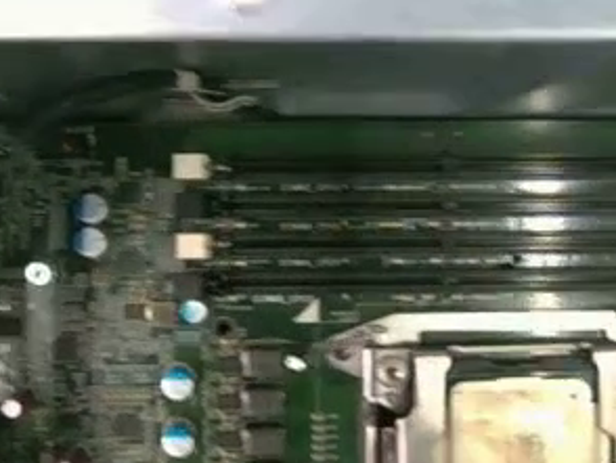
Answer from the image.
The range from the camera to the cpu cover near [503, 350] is 23cm.
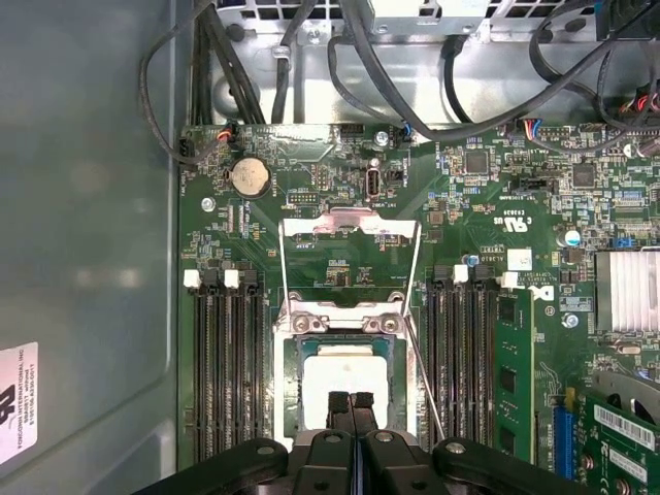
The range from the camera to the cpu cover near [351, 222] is 22cm.
